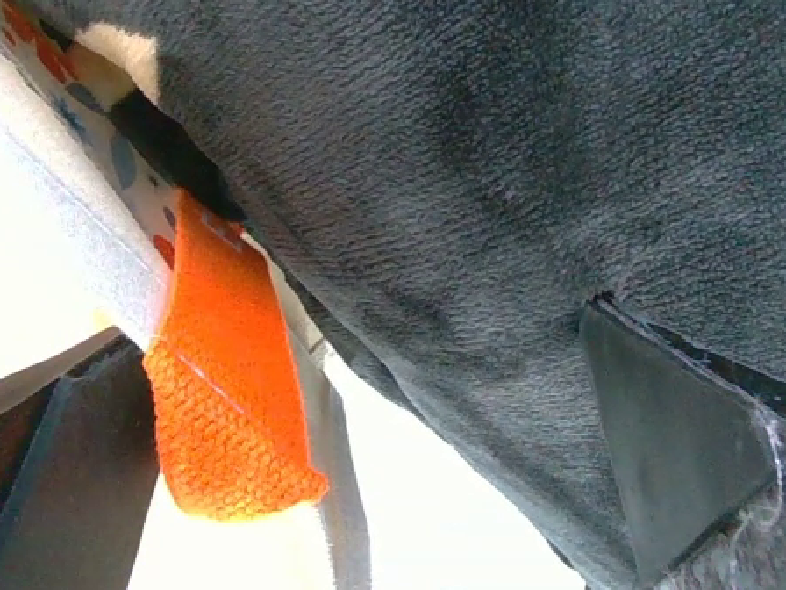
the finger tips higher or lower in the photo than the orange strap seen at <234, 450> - Higher.
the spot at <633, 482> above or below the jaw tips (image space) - Below.
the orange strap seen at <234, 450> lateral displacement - 2.6 cm to the left.
